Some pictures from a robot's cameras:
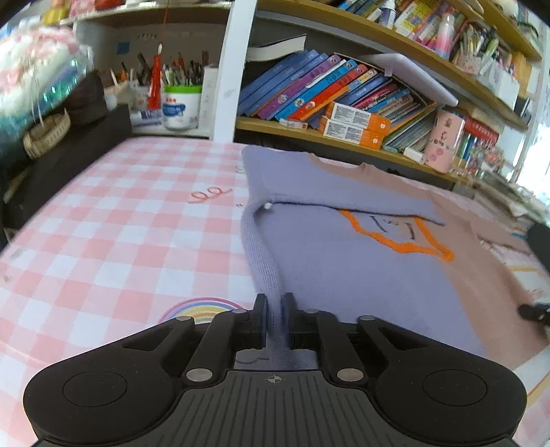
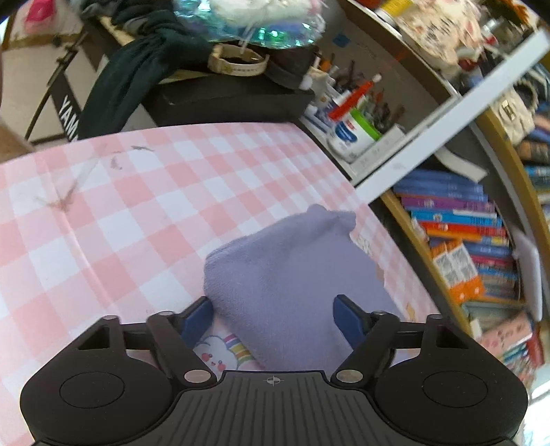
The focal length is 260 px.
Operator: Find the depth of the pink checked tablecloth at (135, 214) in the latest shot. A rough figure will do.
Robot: approx. 16 centimetres
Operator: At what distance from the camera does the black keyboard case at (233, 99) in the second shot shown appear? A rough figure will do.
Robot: approx. 31 centimetres
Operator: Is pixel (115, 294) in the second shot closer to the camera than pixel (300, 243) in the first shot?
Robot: yes
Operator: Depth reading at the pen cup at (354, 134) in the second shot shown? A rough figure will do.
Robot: approx. 51 centimetres
